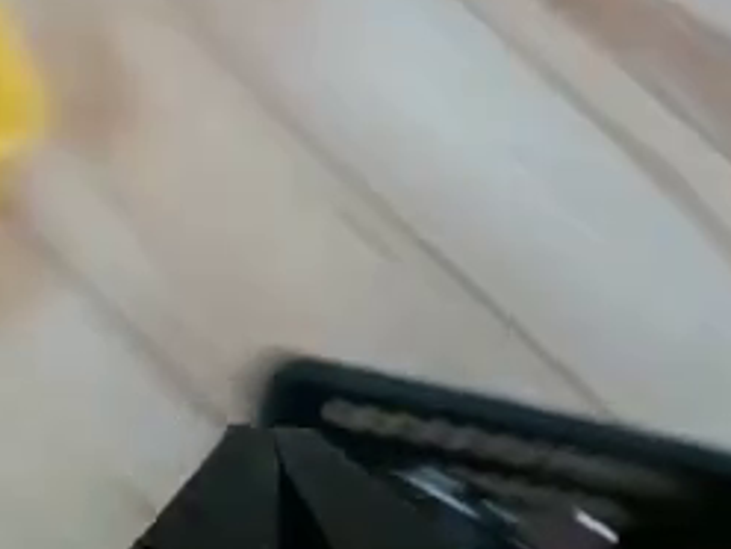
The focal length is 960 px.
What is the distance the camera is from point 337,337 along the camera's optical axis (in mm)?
239

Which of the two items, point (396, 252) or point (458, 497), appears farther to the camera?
point (396, 252)

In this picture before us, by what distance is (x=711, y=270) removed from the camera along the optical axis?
10.70 inches

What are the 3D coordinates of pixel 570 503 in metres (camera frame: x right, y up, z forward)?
(0.043, -0.049, 0.215)

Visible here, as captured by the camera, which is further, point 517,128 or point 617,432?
point 517,128

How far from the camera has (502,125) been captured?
0.882 ft

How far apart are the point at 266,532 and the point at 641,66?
237 mm

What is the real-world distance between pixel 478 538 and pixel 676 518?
1.65 inches

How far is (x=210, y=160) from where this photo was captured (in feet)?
0.803

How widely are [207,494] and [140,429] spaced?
14.3 centimetres

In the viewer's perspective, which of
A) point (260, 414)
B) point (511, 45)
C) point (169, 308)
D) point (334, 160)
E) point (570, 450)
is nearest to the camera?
point (260, 414)

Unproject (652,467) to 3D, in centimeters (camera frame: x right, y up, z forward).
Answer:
(5.5, -3.8, 20.0)

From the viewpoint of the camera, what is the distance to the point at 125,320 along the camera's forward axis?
0.746 feet

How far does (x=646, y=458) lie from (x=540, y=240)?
7.9 centimetres

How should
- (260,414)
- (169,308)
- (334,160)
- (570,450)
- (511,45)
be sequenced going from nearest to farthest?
(260,414) < (570,450) < (169,308) < (334,160) < (511,45)

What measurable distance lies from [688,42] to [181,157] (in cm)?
14.8

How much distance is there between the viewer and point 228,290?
0.236 metres

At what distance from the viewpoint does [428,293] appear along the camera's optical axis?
24.9 cm

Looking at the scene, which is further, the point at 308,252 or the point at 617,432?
the point at 308,252

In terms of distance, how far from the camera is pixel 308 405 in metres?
0.181

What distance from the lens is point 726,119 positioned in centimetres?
28.7

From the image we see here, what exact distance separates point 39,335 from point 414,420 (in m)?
0.093

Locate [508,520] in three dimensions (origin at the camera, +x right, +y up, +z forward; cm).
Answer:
(2.9, -5.2, 21.1)
